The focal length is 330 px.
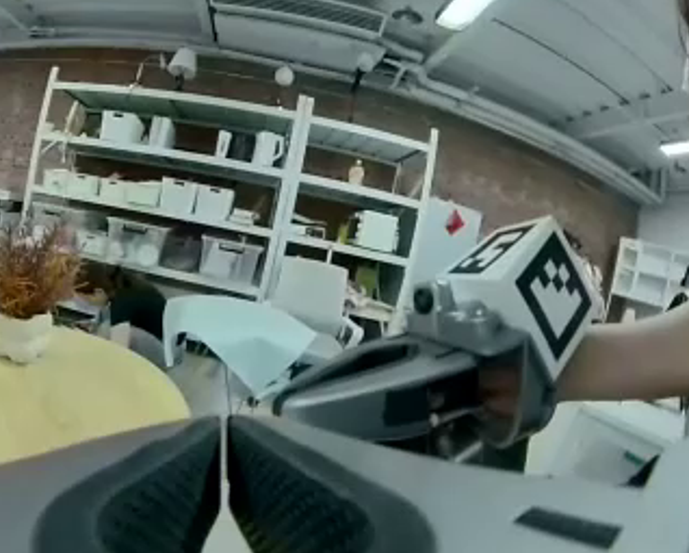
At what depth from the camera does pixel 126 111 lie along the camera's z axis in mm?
2063

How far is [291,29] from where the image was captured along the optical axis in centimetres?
203.4

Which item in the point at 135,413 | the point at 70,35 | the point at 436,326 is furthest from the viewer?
the point at 70,35

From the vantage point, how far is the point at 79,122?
66.45 inches

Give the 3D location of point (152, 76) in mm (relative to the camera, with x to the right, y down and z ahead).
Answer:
(-1567, -1805, 2235)

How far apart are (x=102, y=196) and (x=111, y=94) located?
76.8cm

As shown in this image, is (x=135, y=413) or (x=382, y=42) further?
(x=382, y=42)

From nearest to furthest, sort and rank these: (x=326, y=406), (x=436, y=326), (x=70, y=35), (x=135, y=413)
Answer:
(x=326, y=406) → (x=436, y=326) → (x=135, y=413) → (x=70, y=35)

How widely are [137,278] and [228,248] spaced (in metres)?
0.678

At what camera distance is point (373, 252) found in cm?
238.1

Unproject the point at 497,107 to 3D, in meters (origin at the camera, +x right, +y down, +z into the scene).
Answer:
(1.412, -1.413, 2.756)

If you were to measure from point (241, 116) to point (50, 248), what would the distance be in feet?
6.925

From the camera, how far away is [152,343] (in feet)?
4.725

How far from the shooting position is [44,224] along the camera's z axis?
5.291ft

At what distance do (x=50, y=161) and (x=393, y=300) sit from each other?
299.5 centimetres

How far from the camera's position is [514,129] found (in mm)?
3033

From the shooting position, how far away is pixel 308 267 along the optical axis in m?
2.106

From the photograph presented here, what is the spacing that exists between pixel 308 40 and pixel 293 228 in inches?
57.84

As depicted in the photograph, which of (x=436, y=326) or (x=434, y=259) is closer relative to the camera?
(x=436, y=326)

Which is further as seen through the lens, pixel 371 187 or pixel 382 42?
pixel 371 187

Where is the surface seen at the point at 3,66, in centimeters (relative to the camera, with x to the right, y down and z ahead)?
(-321.4, -220.5, 168.3)

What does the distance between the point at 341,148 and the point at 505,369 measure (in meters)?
2.792

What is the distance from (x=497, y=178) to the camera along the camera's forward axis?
328.6 cm
